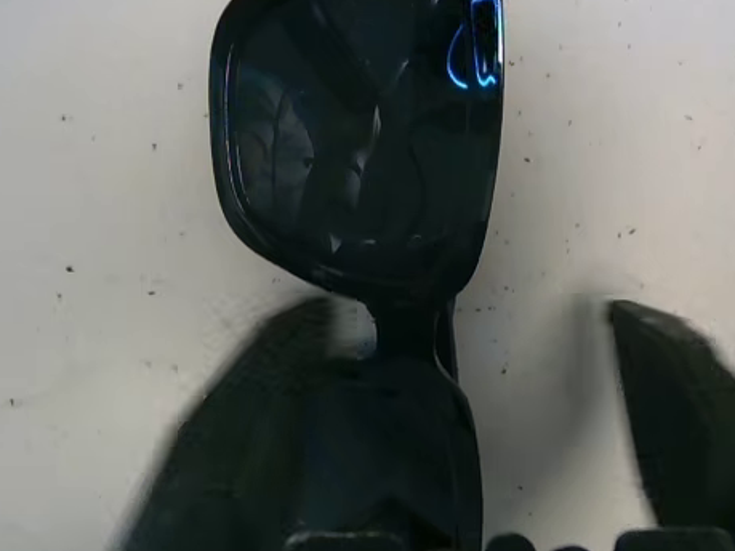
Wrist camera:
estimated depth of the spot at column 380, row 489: 12 cm
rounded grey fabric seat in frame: NO
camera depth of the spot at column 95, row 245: 13 cm
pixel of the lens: column 362, row 156
